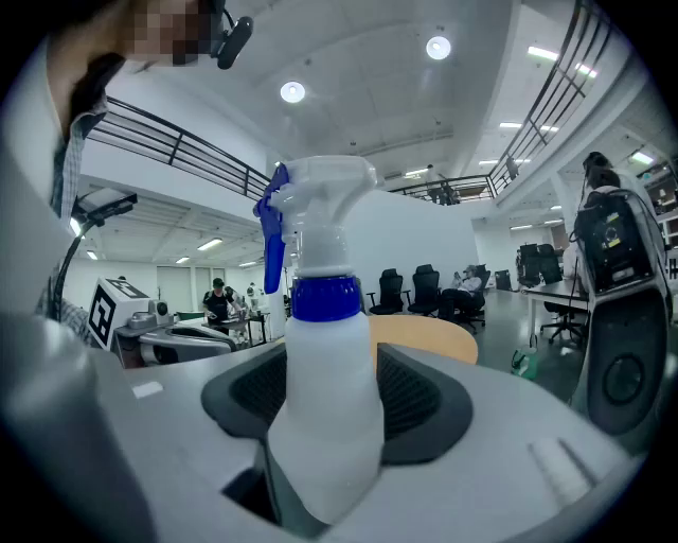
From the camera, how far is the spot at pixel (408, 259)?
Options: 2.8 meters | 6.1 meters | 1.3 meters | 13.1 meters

2.8 meters

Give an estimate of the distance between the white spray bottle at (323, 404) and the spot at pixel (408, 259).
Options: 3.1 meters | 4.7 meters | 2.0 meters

3.1 meters

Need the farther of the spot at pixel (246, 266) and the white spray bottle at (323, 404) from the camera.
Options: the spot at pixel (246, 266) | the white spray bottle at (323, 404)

the spot at pixel (246, 266)

